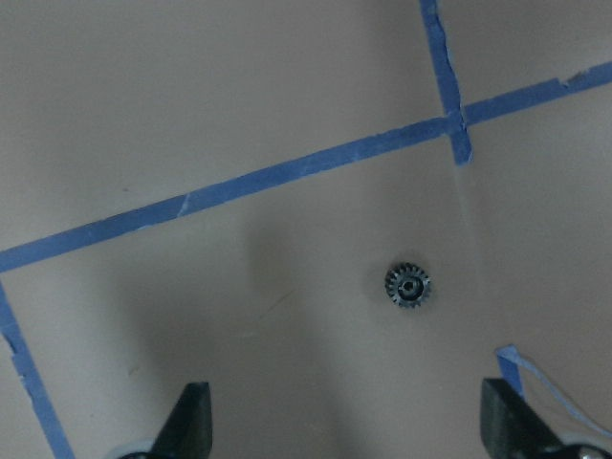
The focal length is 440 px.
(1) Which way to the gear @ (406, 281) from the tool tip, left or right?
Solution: right
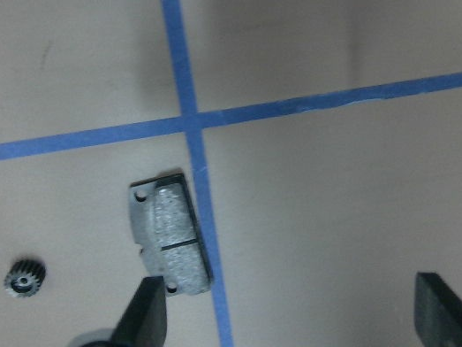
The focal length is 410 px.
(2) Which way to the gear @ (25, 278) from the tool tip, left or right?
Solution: left
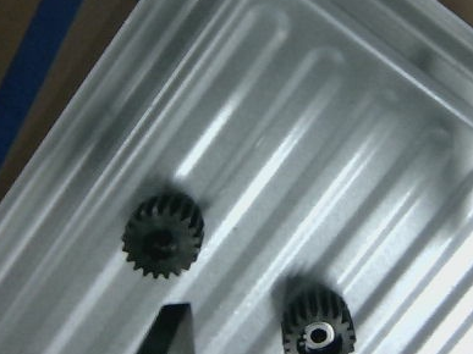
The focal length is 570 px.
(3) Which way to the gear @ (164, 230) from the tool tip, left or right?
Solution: left
